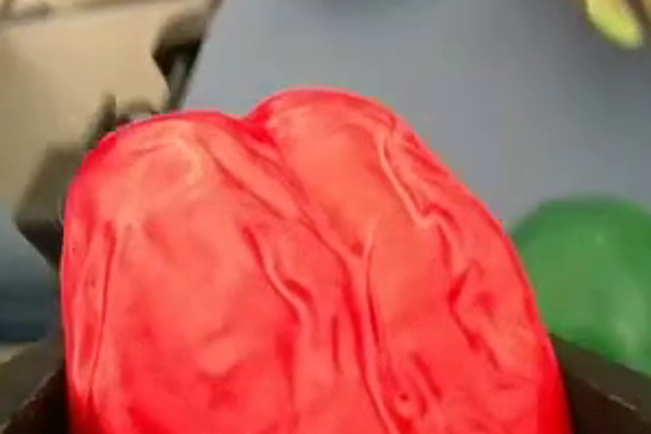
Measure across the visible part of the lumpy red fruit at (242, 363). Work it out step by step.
Physical span: about 6.2 cm
Edge pixels: (67, 375), (551, 343)
Span in the image = sqrt((551 - 67)^2 + (375 - 343)^2) = 485 px
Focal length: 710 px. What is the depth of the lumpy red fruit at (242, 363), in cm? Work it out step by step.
Distance = focal length * physical span / span in the image = 710 * 6.2 / 485 = 9.1 cm
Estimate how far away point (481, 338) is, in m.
0.089
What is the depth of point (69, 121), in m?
1.931
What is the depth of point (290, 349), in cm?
8.5
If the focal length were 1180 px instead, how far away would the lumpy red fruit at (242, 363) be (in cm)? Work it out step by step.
Distance = focal length * physical span / span in the image = 1180 * 6.2 / 485 = 15.1 cm
